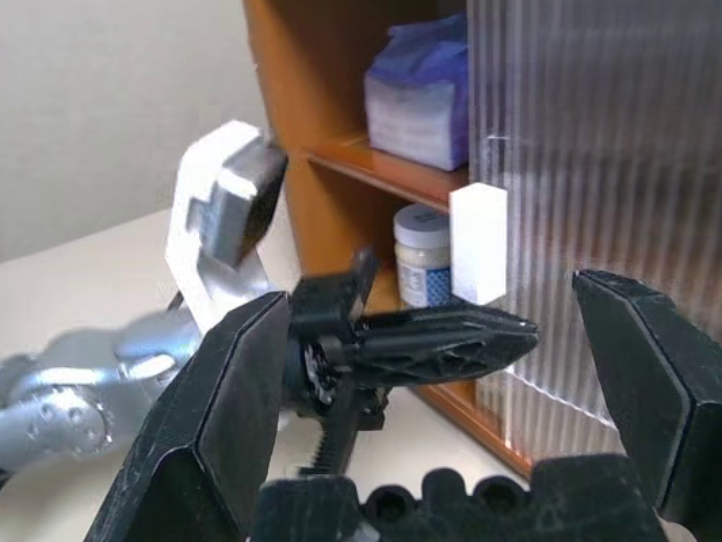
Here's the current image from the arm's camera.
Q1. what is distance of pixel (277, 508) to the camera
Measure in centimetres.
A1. 6.3 centimetres

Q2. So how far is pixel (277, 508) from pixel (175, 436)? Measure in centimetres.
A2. 1.7 centimetres

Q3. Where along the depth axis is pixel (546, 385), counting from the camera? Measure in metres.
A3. 0.276 metres

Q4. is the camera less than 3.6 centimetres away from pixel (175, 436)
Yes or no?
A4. No

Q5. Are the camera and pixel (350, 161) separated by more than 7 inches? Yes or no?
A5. Yes

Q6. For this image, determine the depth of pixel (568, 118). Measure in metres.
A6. 0.211 metres

